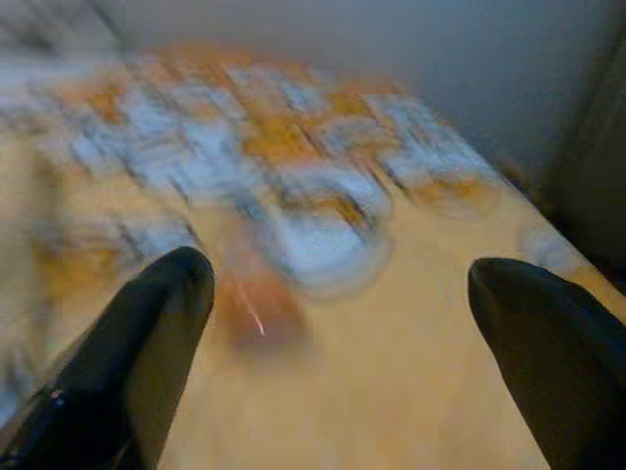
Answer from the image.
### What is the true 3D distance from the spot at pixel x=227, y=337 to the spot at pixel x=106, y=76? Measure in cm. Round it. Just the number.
95

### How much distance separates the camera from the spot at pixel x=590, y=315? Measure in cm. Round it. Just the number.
7

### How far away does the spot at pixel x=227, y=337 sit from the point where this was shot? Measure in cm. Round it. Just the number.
26

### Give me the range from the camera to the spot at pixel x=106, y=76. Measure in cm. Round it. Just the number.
95

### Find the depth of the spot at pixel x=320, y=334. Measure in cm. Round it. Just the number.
26

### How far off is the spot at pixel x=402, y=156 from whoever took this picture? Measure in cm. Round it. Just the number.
58

